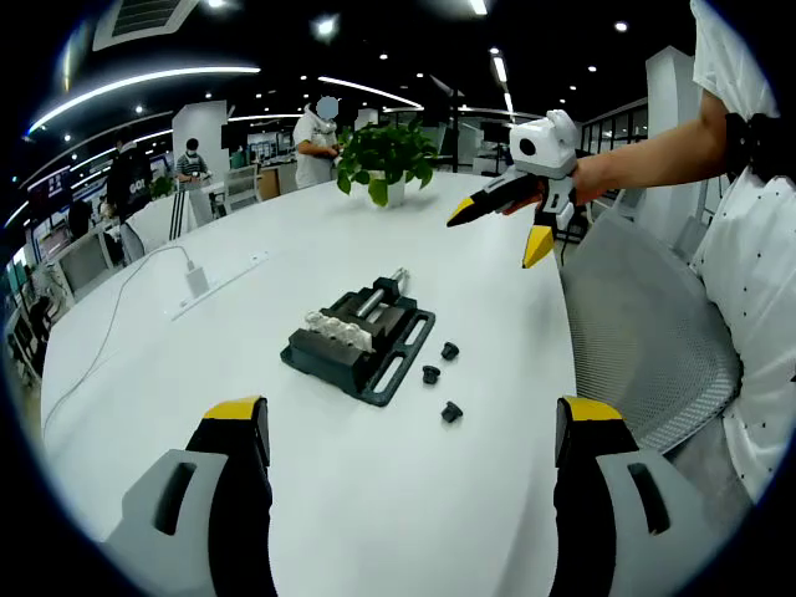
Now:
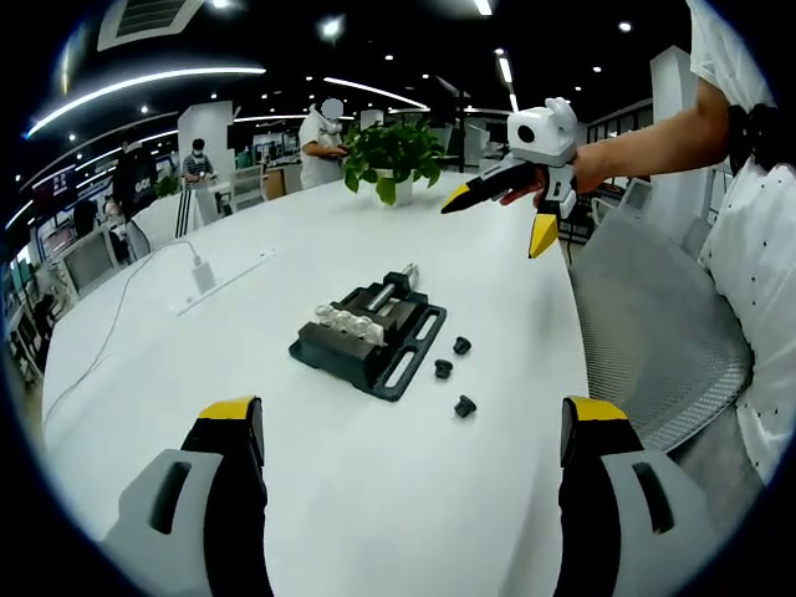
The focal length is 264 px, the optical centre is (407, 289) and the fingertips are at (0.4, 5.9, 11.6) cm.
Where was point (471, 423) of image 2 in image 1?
[457, 428]
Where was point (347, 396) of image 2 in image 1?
[337, 401]
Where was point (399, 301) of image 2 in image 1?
[389, 306]
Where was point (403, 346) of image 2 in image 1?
[392, 351]
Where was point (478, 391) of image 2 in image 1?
[464, 396]
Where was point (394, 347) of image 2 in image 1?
[383, 353]
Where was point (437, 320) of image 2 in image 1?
[425, 325]
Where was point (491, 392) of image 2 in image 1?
[478, 398]
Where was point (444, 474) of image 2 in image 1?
[433, 478]
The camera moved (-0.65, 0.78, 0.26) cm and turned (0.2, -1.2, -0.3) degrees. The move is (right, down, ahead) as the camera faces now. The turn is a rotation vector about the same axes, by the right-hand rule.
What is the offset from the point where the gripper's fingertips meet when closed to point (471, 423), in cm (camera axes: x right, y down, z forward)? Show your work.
In image 1: (457, 428)
Lens distortion: too large to triangulate
Estimated depth ≈ 20.5 cm
Right of the camera ≈ 5.6 cm
Down from the camera ≈ 11.7 cm
Offset = (right, down, depth) − fingertips = (5.6, 11.7, 20.5) − (0.4, 5.9, 11.6) = (5.2, 5.8, 8.9) cm
Between the fingers? no
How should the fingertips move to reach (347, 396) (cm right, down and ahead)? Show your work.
In image 1: (337, 401)
Lens distortion: small
Corrected for the turn = (337, 401) rotated by (-0.2, 1.2, 0.3) degrees = (342, 401)
Disparity in x = 342 − 347 = -5 px, too small to triangulate
Estimated depth ≈ 23.1 cm
Right of the camera ≈ -5.7 cm
Down from the camera ≈ 10.1 cm
Offset = (right, down, depth) − fingertips = (-5.7, 10.1, 23.1) − (0.4, 5.9, 11.6) = (-6.1, 4.2, 11.5) cm
Between the fingers? no
